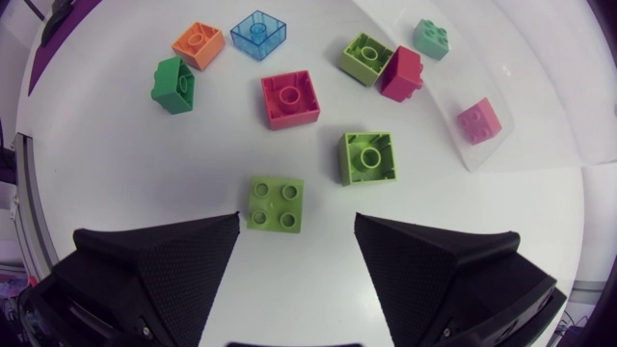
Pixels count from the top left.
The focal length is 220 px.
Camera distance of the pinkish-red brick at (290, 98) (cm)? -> The pinkish-red brick at (290, 98) sits about 14.2 centimeters away.
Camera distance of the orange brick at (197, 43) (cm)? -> The orange brick at (197, 43) sits about 13.9 centimeters away.
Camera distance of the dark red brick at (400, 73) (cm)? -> The dark red brick at (400, 73) sits about 13.2 centimeters away.
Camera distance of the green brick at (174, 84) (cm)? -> The green brick at (174, 84) sits about 12.2 centimeters away.
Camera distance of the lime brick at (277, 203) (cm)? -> The lime brick at (277, 203) sits about 12.5 centimeters away.
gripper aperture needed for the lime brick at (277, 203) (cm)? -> About 3.1 centimeters across.
